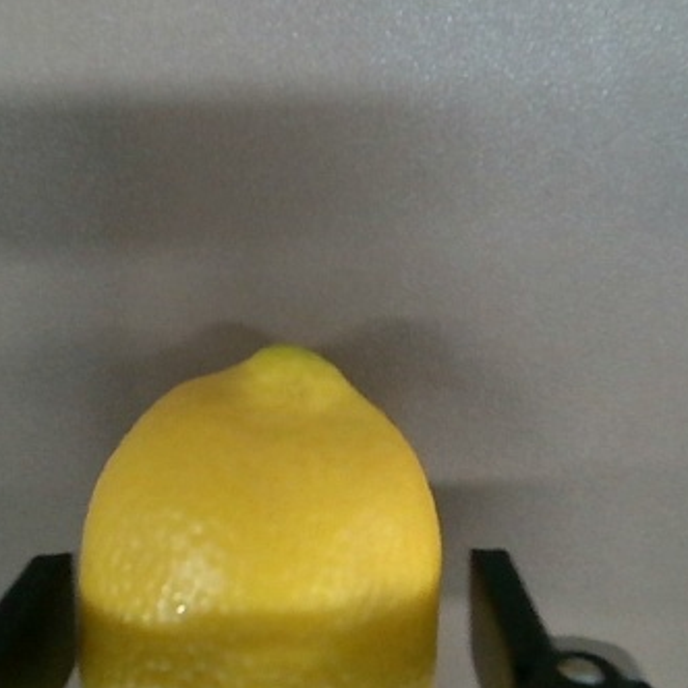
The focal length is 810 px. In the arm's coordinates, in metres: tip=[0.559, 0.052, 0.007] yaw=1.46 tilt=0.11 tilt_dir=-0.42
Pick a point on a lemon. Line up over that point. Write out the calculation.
Lemon: pixel (262, 556)
Spot straight below the gripper: (271, 576)
Error right in the picture: about 0.003 m
Error up in the picture: about 0.028 m
Picture right, in the arm's axes = (cos(yaw), sin(yaw)) = (cos(1.46), sin(1.46)) = (0.111, 0.994)
Picture up, in the arm's axes = (-sin(yaw), cos(yaw)) = (-0.994, 0.111)
Move = error right * picture right + error up * picture up = 0.003 * (0.111, 0.994) + 0.028 * (-0.994, 0.111) = (-0.027, 0.006) m
New position = tip + move = (0.559, 0.052) + (-0.027, 0.006) = (0.532, 0.058) m
Length of the move = sqrt((-0.027)^2 + 0.006^2) = 0.028 m
Lined up already (within 0.02 m)? 0.028 >= 0.02, so no
